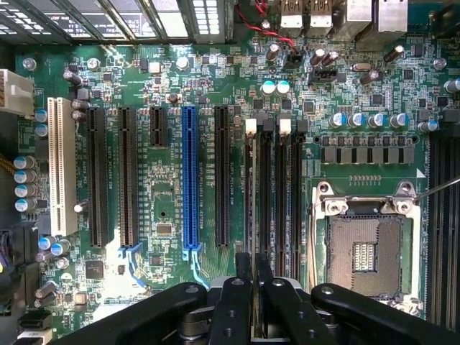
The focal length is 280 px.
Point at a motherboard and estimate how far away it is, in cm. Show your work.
Pixel: (171, 159)
Endpoints: (19, 183), (429, 160)
Span in the image = sqrt((429 - 19)^2 + (183 - 160)^2) = 411 px
Real span ≈ 27.4 cm
Depth = focal length * real span / span in the image = 280 * 27.4 / 411 = 18.7 cm
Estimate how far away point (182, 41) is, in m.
0.184
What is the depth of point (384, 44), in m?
0.175
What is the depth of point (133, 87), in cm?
18.6
